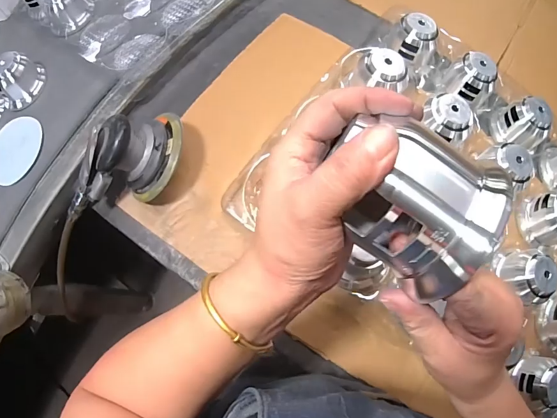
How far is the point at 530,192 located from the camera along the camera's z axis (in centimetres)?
51.7

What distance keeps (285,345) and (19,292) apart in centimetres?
39.3

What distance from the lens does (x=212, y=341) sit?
0.224 m

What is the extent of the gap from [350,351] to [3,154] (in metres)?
0.619

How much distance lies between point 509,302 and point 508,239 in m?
0.386

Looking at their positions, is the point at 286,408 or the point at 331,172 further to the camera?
the point at 286,408

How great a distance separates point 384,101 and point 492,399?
7.77 inches

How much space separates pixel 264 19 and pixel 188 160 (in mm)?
284

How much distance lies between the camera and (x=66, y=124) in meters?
0.550

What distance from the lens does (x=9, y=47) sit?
0.604m

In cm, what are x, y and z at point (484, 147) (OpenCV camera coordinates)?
(30.1, -10.2, 52.5)

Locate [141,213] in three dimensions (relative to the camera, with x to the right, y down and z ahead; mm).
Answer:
(-186, 2, 519)

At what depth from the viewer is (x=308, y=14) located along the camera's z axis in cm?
62.2

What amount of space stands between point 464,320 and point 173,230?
404mm

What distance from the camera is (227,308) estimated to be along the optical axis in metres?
0.219

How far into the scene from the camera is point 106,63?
56.4 centimetres

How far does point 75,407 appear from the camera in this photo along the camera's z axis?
23.2cm

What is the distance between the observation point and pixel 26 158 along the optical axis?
0.530 metres

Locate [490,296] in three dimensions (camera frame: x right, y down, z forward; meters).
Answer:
(0.112, 0.043, 0.182)
